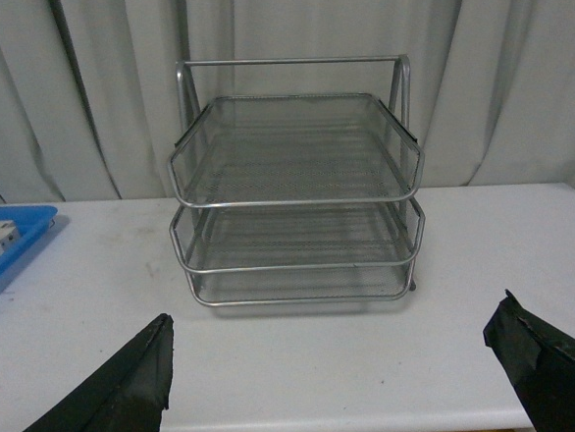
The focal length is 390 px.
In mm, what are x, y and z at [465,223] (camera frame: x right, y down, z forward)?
(300, 13, 658)

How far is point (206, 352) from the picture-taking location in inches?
17.06

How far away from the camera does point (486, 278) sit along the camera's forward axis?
1.754 feet

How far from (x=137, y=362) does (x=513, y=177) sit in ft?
2.736

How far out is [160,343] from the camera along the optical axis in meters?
0.089

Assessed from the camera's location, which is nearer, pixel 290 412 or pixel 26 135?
pixel 290 412

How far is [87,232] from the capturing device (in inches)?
26.20

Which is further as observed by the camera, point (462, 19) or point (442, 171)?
point (442, 171)

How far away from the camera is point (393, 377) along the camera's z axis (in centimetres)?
39.7

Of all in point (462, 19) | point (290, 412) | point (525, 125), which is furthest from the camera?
point (525, 125)

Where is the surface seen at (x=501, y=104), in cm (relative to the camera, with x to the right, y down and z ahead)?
(36.5, -19.0, 66.7)

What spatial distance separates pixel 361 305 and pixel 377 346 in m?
0.067

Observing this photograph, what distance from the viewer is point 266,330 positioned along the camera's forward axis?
18.14 inches

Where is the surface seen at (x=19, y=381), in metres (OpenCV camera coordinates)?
(-0.287, 0.177, 0.408)

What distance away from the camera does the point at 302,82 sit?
2.137ft

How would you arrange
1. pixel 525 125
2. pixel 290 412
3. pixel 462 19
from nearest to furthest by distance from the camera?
pixel 290 412, pixel 462 19, pixel 525 125

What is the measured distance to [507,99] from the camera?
2.160 feet

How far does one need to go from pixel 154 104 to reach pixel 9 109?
0.811 feet

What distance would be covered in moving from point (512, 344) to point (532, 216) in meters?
0.684

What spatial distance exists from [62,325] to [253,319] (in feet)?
0.784

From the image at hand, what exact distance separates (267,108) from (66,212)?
0.427 meters

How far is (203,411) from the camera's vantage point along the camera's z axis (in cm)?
36.8
